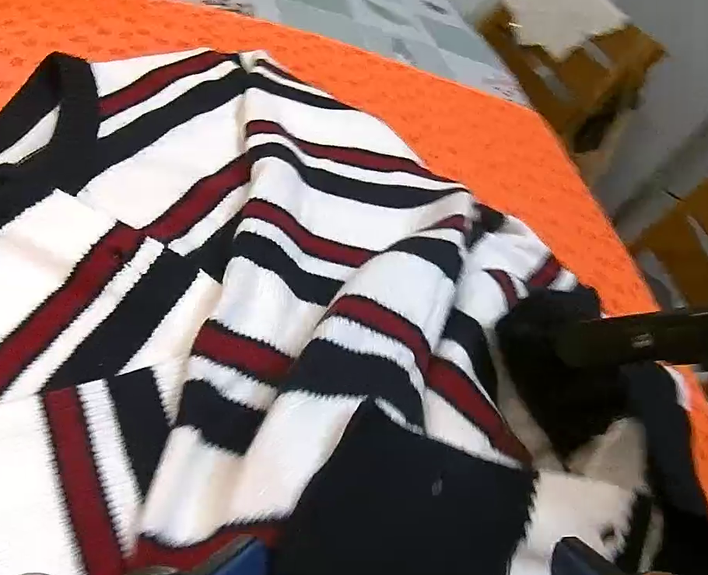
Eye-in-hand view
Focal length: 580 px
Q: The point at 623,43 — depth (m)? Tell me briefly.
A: 1.012 meters.
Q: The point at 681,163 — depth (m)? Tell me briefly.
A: 1.163 meters.
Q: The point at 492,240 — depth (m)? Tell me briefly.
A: 0.348 meters.
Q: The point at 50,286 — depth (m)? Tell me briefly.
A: 0.214 meters.
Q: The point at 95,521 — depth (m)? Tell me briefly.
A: 0.160 meters.
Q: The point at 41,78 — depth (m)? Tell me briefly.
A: 0.288 meters.
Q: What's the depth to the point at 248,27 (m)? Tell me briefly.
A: 0.448 meters or so.
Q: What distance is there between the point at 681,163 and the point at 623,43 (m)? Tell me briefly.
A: They're about 0.329 meters apart.
